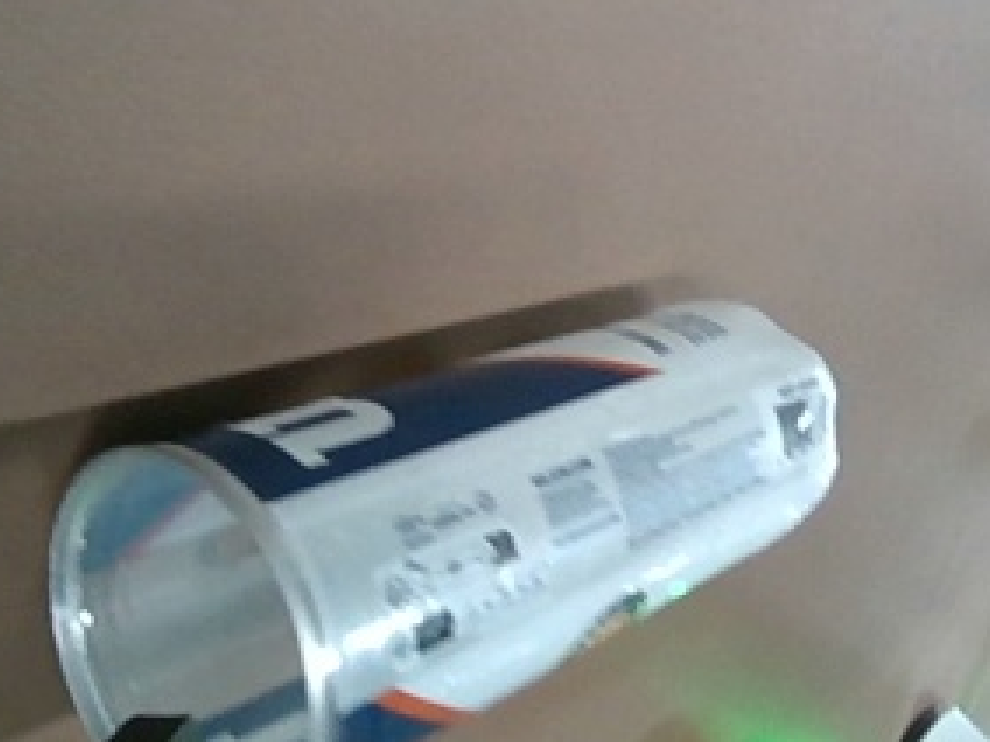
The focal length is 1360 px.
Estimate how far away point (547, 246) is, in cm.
36.5
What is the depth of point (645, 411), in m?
0.33
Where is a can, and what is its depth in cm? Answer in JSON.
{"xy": [330, 575], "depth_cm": 24.8}
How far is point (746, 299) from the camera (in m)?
0.47
